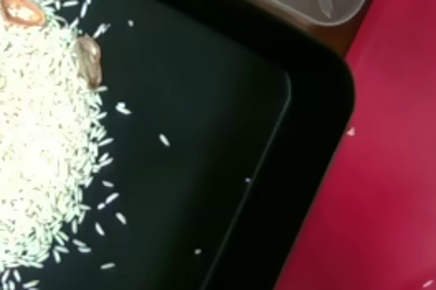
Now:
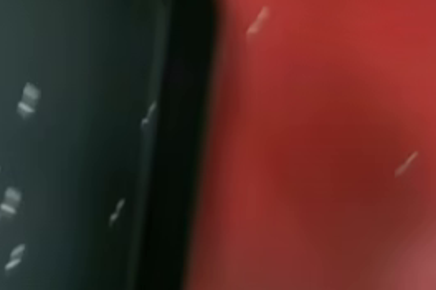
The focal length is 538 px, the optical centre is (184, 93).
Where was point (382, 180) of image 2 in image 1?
[409, 287]
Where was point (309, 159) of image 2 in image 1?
[359, 250]
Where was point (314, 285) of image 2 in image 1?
out of view
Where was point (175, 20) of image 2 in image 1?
[299, 107]
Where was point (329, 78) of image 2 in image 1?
[393, 188]
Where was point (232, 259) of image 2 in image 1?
out of view
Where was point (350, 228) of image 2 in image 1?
out of view
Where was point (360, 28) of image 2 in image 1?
[427, 156]
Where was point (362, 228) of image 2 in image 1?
out of view
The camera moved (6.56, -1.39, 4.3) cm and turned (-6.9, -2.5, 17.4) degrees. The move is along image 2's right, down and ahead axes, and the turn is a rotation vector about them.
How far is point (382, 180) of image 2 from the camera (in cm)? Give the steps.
Match in image 1: (409, 287)
Lens distortion: small
Corrected for the turn = (409, 287) rotated by (6.9, 2.5, -17.4) degrees = (468, 143)
Shift in x = 468 - 382 = 86 px
Pixels from centre = 468 - 184 = 284 px
Depth = (focal length × move right - pixels from centre × move ahead) / shift = (538 × 6.56 - 284 × 4.3) / 86 = (3529.28 - 1221.2) / 86 = 2308.08 / 86 = 26.8 cm
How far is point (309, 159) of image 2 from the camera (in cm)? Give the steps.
Match in image 1: (359, 250)
Lens distortion: small
Corrected for the turn = (359, 250) rotated by (6.9, 2.5, -17.4) degrees = (410, 123)
Shift in x = 410 - 309 = 101 px
Pixels from centre = 410 - 184 = 226 px
Depth = (focal length × move right - pixels from centre × move ahead) / shift = (538 × 6.56 - 226 × 4.3) / 101 = (3529.28 - 971.8) / 101 = 2557.48 / 101 = 25.3 cm
